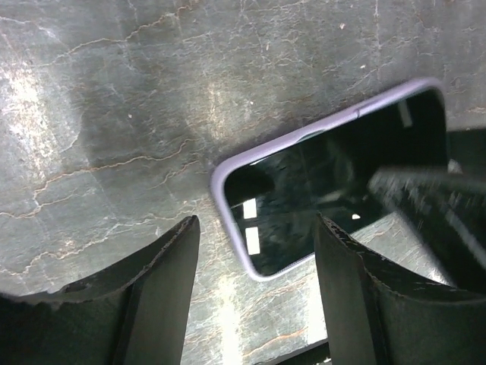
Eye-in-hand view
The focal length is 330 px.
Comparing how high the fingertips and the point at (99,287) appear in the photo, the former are higher.
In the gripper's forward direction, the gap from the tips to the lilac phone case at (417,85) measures 9.6 centimetres.
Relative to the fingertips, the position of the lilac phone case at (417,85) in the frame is higher.
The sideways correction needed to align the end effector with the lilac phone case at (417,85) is 10.0 centimetres to the right.
